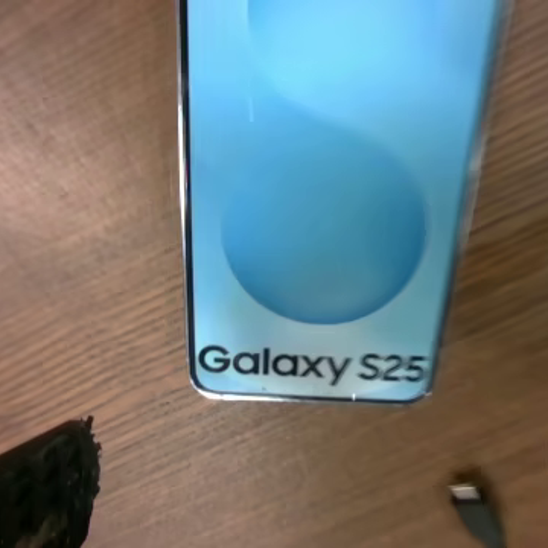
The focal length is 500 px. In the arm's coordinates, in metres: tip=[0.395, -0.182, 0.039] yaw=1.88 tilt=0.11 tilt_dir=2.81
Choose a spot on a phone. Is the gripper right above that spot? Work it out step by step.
Phone: pixel (332, 86)
Going straight down, the gripper lands at: (323, 342)
Offset right in the picture ≈ 0.002 m
Offset up in the picture ≈ 0.065 m
Picture right, in the arm's axes = (cos(yaw), sin(yaw)) = (cos(1.88), sin(1.88)) = (-0.304, 0.953)
Picture up, in the arm's axes = (-sin(yaw), cos(yaw)) = (-0.953, -0.304)
Move = offset right × picture right + offset up × picture up = 0.002 × (-0.304, 0.953) + 0.065 × (-0.953, -0.304) = (-0.063, -0.018) m
New position = tip + move = (0.395, -0.182) + (-0.063, -0.018) = (0.332, -0.200) m
Distance to move = √((-0.063)² + (-0.018)²) = 0.066 m
Lined up (within 0.02 m)? 0.066 ≥ 0.02, so no
